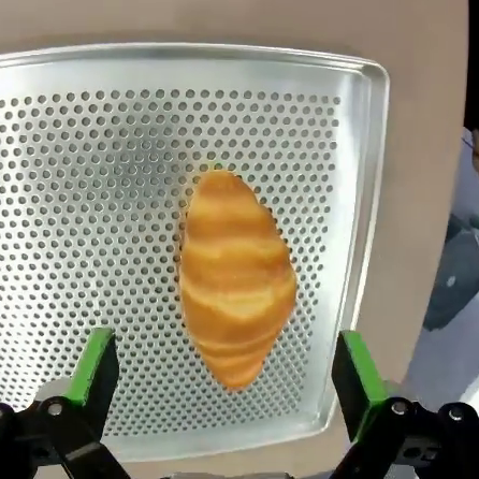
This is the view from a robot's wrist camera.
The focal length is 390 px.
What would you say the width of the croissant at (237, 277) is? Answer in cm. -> 6.5 centimeters.
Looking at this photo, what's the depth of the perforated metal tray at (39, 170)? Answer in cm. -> 19.9 centimeters.
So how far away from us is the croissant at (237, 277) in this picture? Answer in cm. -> 19.6 centimeters.
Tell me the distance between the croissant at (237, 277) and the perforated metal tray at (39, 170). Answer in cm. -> 12.4 centimeters.
